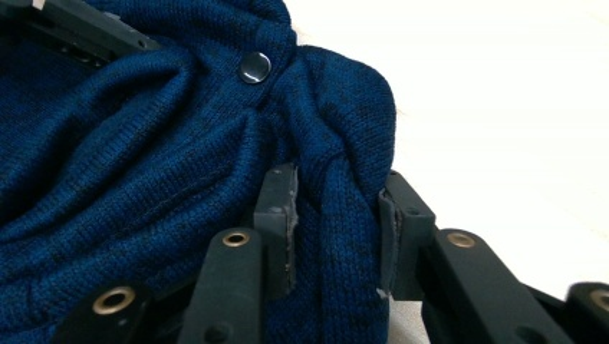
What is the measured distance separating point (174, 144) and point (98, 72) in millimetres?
34

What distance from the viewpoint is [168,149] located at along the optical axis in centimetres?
9.7

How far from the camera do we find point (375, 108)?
0.09 metres

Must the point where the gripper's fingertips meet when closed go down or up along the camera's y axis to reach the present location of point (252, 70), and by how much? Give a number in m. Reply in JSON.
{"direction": "up", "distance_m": 0.040}

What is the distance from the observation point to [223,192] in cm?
9.2

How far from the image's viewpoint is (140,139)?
0.310 ft

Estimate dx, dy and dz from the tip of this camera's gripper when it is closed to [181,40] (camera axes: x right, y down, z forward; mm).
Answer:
(-53, -54, 0)

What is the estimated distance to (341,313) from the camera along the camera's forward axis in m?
0.08

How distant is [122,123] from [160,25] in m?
0.04

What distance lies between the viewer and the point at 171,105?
0.10 meters

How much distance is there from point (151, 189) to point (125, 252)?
0.02m

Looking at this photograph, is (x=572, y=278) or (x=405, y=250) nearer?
(x=405, y=250)

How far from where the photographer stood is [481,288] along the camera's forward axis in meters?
0.05

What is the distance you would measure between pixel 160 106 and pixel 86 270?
0.168 ft

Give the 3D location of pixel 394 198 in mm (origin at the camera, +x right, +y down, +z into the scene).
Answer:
(23, 7, 78)

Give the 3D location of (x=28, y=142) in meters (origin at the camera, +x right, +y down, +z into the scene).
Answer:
(-0.086, -0.009, 0.096)

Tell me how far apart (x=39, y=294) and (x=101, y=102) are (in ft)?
0.19

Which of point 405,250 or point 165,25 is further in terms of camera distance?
point 165,25

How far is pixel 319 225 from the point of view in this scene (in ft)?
0.29

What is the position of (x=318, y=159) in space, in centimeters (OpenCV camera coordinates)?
(0.4, -0.3, 8.7)

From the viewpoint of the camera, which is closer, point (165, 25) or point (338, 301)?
point (338, 301)

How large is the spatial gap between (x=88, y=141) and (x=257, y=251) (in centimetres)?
7.3

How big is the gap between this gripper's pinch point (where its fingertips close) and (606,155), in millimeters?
115

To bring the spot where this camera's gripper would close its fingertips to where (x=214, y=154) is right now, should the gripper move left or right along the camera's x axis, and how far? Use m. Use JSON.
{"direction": "left", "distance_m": 0.036}

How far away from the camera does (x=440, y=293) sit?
2.53 inches
